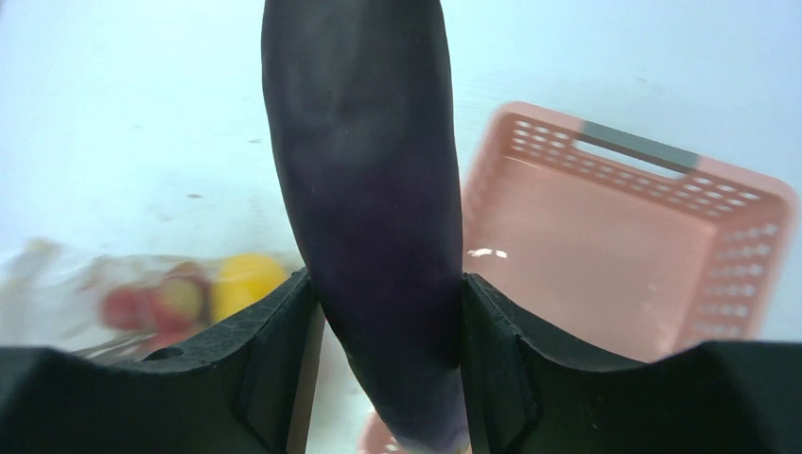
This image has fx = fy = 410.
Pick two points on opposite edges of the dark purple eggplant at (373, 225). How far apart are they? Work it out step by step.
Real size ≈ 4.9 cm
Edge pixels: (293, 232), (461, 219)
Apparent size = √((461 - 293)² + (232 - 219)²) = 169 px
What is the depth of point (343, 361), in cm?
39.4
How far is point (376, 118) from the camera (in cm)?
9.7
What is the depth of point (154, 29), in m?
0.507
